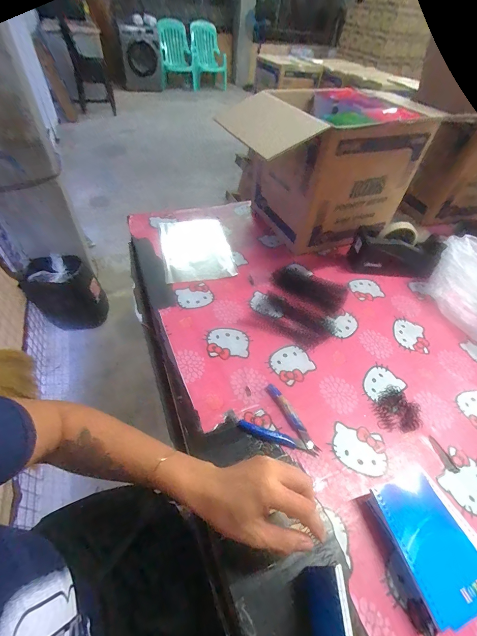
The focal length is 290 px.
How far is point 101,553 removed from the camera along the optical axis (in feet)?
1.316

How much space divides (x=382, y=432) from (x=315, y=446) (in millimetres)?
121

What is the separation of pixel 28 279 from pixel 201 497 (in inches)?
61.77

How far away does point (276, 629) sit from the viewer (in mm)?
311

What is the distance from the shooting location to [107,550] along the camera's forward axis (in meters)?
0.405

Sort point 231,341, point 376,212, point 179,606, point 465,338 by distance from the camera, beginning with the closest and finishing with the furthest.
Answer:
1. point 179,606
2. point 231,341
3. point 465,338
4. point 376,212

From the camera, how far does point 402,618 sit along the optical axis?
325 millimetres

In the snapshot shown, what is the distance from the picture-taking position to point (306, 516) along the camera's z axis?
0.945 ft

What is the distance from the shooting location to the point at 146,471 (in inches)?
13.32

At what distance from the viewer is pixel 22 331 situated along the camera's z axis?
1.355 meters

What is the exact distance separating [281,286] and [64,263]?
4.573 ft

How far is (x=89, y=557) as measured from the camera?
0.395 metres

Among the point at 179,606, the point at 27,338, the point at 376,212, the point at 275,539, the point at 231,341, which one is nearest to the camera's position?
the point at 275,539

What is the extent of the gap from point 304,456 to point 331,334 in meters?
0.260

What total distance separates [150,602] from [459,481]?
472 mm

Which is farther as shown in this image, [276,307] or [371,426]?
[276,307]

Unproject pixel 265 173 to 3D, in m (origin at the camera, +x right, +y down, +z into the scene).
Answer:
(0.076, -0.412, 0.817)

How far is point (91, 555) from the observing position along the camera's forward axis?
1.305 feet

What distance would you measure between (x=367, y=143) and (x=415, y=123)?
138 mm

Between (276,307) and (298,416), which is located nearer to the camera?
(298,416)

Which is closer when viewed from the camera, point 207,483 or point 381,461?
point 207,483

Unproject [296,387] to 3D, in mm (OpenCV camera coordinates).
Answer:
(104, 125, 513)

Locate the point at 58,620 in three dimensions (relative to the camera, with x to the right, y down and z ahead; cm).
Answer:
(-13.0, 21.8, 20.7)
